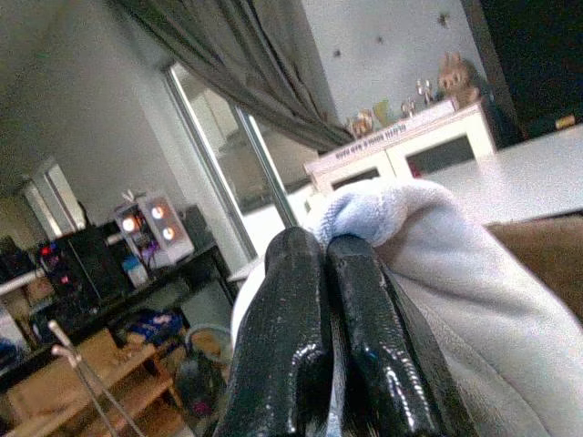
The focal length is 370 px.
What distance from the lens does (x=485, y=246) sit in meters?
0.106

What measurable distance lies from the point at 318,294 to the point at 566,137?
1.159 metres

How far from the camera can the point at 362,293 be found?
0.223ft

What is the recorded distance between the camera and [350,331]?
6.3 centimetres

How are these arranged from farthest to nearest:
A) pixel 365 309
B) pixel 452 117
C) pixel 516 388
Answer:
pixel 452 117 → pixel 516 388 → pixel 365 309

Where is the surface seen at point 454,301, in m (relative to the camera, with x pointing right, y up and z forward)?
(0.046, -0.024, 0.103)

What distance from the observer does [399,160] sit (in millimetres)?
1291

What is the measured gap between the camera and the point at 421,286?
0.106m

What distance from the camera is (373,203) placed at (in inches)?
3.50

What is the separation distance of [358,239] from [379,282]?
19 mm

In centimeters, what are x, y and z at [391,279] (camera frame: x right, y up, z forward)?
(2.0, -1.3, 7.4)

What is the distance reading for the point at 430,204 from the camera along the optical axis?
0.103m

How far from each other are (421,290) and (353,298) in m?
0.046

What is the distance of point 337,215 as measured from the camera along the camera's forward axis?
0.091 m

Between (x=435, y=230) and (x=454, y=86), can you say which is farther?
(x=454, y=86)

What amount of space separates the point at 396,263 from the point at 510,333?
0.034m

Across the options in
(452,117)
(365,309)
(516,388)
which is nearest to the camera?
(365,309)

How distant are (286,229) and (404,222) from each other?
3.6cm

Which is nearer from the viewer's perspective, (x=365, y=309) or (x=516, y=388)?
(x=365, y=309)

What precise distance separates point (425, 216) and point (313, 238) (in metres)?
0.037

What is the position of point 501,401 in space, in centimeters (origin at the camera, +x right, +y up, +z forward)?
(5.3, -4.7, 9.3)

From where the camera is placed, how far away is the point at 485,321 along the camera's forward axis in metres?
0.099

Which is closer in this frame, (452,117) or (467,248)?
(467,248)
